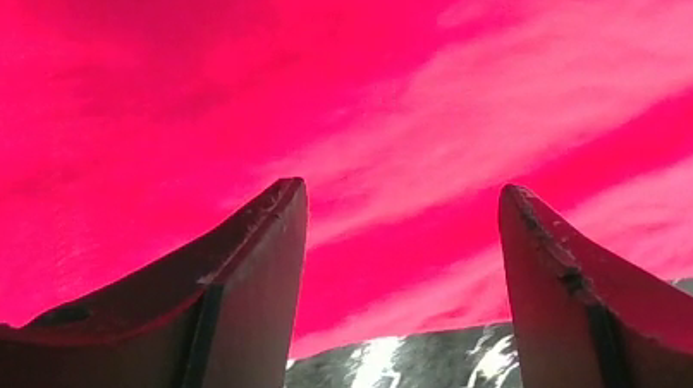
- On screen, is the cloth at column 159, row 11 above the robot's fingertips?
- yes
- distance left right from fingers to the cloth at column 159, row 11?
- left by 5.1 centimeters
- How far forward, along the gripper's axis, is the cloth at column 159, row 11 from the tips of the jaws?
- 2.4 centimeters
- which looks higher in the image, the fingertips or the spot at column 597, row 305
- the fingertips
